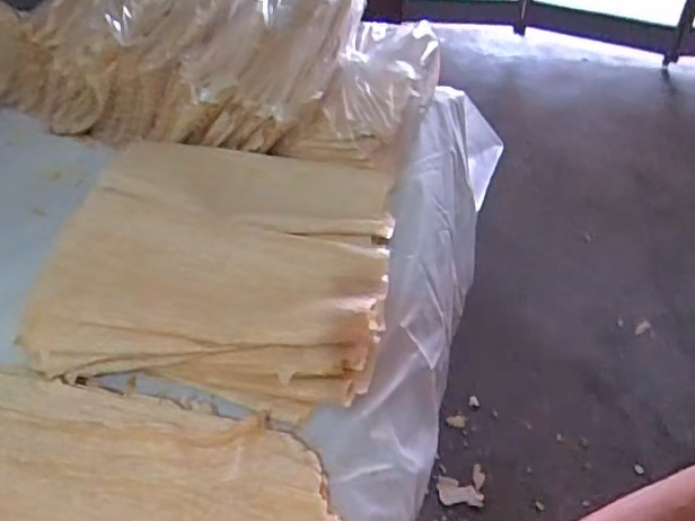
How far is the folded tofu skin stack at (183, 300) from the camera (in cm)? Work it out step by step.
Endpoints: (33, 284), (388, 284)
Physical span ≈ 33.7 cm
Apparent span = 388 − 33 = 355 px
Focal length ≈ 650 px
Depth = focal length × physical span ÷ apparent span = 650 × 33.7 ÷ 355 = 61.7 cm
